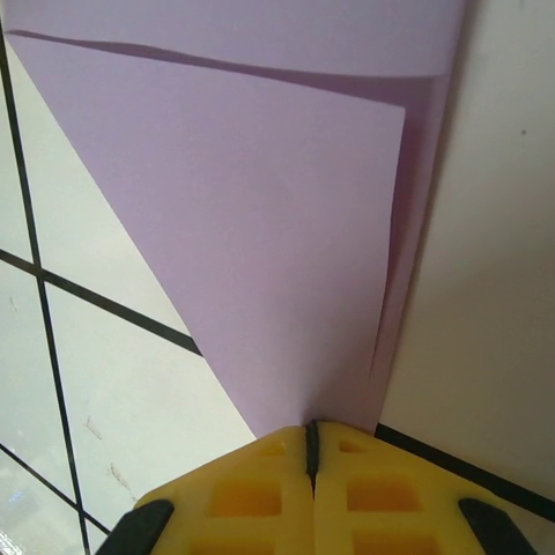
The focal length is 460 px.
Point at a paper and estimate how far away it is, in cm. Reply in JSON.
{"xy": [246, 174], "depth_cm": 8.1}
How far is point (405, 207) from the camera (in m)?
0.068
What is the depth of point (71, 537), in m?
0.189
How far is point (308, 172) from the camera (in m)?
0.074
